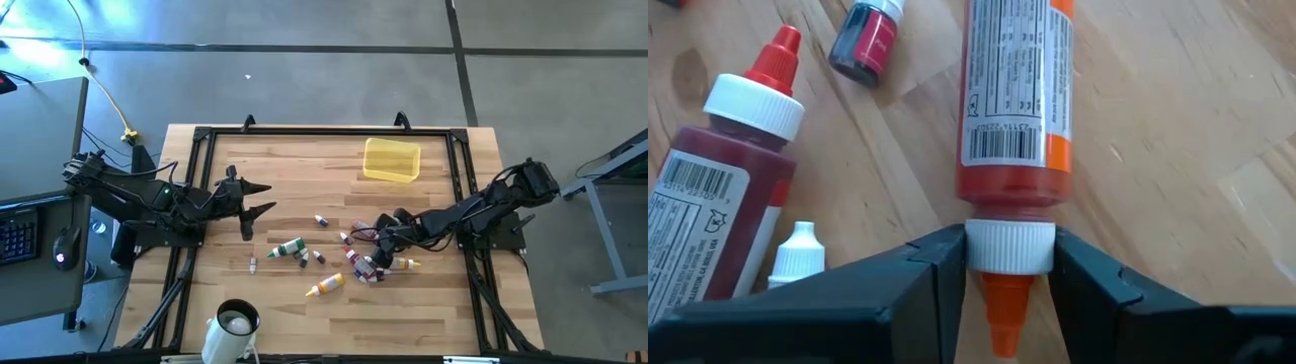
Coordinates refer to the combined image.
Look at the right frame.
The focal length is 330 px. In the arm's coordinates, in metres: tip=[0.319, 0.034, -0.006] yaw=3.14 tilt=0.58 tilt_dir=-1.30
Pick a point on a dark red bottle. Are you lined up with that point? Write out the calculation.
Dark red bottle: at (709, 192)
Spot straight below the gripper: (1010, 237)
Error right in the image ~ -0.087 m
Error up in the image ~ 0.013 m
Image right, in the arm's axes = (cos(yaw), sin(yaw)) = (cos(3.14), sin(3.14)) = (-1.000, 0.002)
Image up, in the arm's axes = (-sin(yaw), cos(yaw)) = (-0.002, -1.000)
Move = error right * image right + error up * image up = -0.087 * (-1.000, 0.002) + 0.013 * (-0.002, -1.000) = (0.087, -0.013) m
New position = tip + move = (0.319, 0.034) + (0.087, -0.013) = (0.406, 0.021) m
Length of the move = sqrt(0.087**2 + (-0.013)**2) = 0.088 m
Lined up (within 0.02 m)? 0.088 >= 0.02, so no
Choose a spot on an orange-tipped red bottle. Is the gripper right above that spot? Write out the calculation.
Orange-tipped red bottle: at (1013, 101)
Spot straight below the gripper: (1010, 237)
Error right in the image ~ 0.004 m
Error up in the image ~ 0.035 m
Image right, in the arm's axes = (cos(yaw), sin(yaw)) = (cos(3.14), sin(3.14)) = (-1.000, 0.002)
Image up, in the arm's axes = (-sin(yaw), cos(yaw)) = (-0.002, -1.000)
Move = error right * image right + error up * image up = 0.004 * (-1.000, 0.002) + 0.035 * (-0.002, -1.000) = (-0.004, -0.035) m
New position = tip + move = (0.319, 0.034) + (-0.004, -0.035) = (0.315, -0.001) m
Length of the move = sqrt((-0.004)**2 + (-0.035)**2) = 0.035 m
Lined up (within 0.02 m)? 0.035 >= 0.02, so no
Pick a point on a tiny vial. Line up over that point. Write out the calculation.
Tiny vial: at (867, 37)
Spot straight below the gripper: (1010, 237)
Error right in the image ~ -0.049 m
Error up in the image ~ 0.072 m
Image right, in the arm's axes = (cos(yaw), sin(yaw)) = (cos(3.14), sin(3.14)) = (-1.000, 0.002)
Image up, in the arm's axes = (-sin(yaw), cos(yaw)) = (-0.002, -1.000)
Move = error right * image right + error up * image up = -0.049 * (-1.000, 0.002) + 0.072 * (-0.002, -1.000) = (0.049, -0.072) m
New position = tip + move = (0.319, 0.034) + (0.049, -0.072) = (0.368, -0.038) m
Length of the move = sqrt(0.049**2 + (-0.072)**2) = 0.087 m
Lined up before moving (within 0.02 m)? 0.087 >= 0.02, so no
